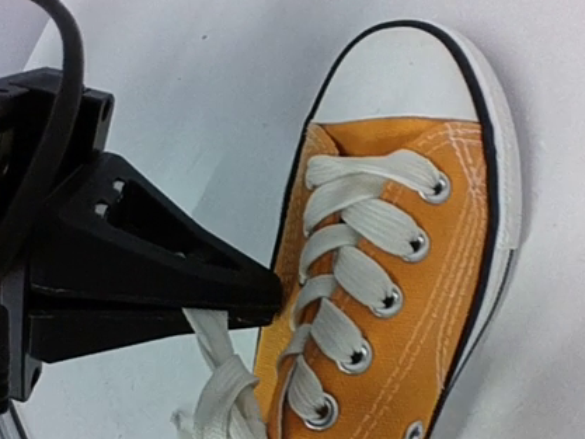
(1) Could you estimate how much farther pixel (x=206, y=241) is from the camera than pixel (x=111, y=236)? Report lengths in cm.
Solution: About 3.3 cm.
(2) Roughly how far is pixel (x=167, y=147) from pixel (x=111, y=236) in the actual scene? Report lengths in cm.
Solution: About 16.6 cm.
(3) Camera-to-pixel (x=400, y=399) range? Report lengths in cm.
Solution: About 12.0 cm.
(4) Tell me the distance between the camera and pixel (x=167, y=147). Report lengths in cm.
Solution: About 28.2 cm.
(5) farther from camera: pixel (x=432, y=142) or pixel (x=359, y=7)?
Solution: Pixel (x=359, y=7).
(6) Distance of pixel (x=70, y=220) from the lens? Report lengths in cm.
Solution: About 11.9 cm.
